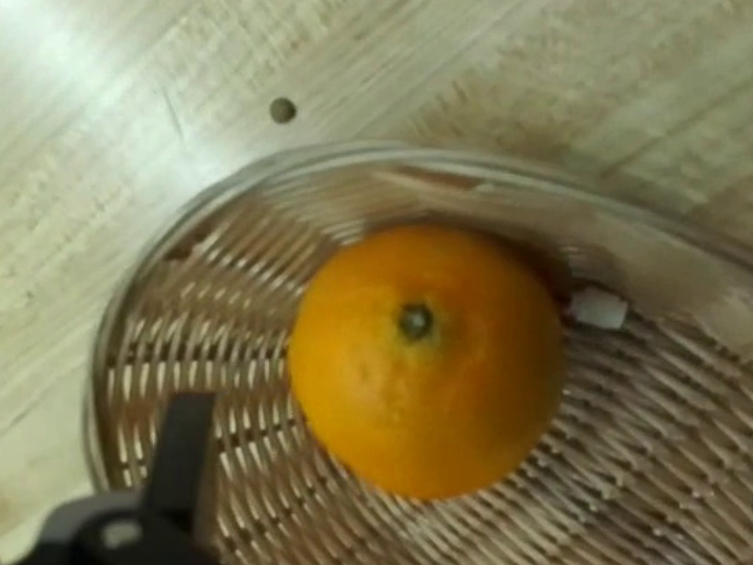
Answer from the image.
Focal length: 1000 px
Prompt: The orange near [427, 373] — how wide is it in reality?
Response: Probably around 5.7 centimeters.

